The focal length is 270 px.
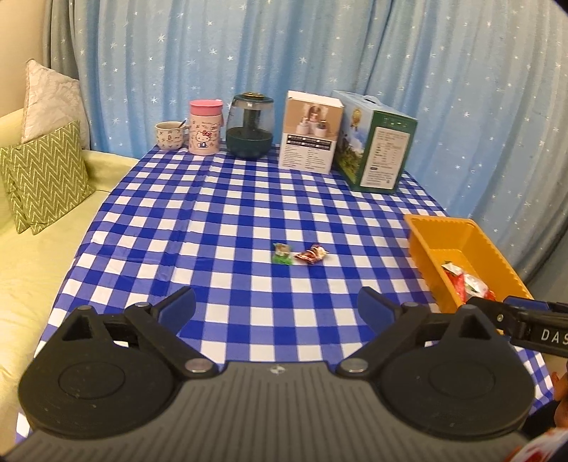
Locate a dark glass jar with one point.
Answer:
(250, 125)

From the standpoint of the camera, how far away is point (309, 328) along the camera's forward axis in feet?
1.048

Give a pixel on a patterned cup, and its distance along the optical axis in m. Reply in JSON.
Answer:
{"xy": [170, 135], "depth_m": 0.645}

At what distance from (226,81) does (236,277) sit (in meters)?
0.762

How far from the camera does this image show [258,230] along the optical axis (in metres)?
0.459

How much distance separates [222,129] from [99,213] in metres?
0.430

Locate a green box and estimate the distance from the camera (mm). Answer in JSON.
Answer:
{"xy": [376, 142], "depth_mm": 548}

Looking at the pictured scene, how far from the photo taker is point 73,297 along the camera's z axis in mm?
280

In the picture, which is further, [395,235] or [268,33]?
[268,33]

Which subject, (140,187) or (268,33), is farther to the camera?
(268,33)

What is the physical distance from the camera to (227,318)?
314mm

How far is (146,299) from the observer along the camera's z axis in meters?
0.311

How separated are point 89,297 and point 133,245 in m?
0.116

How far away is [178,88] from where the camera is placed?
899 mm

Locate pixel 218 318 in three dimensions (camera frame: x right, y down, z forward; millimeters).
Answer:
(-73, 117, 311)

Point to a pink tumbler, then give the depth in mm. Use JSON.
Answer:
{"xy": [205, 127], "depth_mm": 639}

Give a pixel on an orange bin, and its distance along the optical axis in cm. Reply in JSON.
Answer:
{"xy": [428, 227], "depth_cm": 45.7}

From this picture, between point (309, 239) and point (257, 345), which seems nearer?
point (257, 345)

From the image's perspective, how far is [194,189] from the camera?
52.8 cm

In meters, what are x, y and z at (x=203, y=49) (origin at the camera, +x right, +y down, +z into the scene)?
(-0.265, -0.635, 0.783)

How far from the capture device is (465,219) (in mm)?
474

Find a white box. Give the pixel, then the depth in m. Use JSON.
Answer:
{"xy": [311, 132], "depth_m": 0.615}

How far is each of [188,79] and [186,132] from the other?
35.0cm
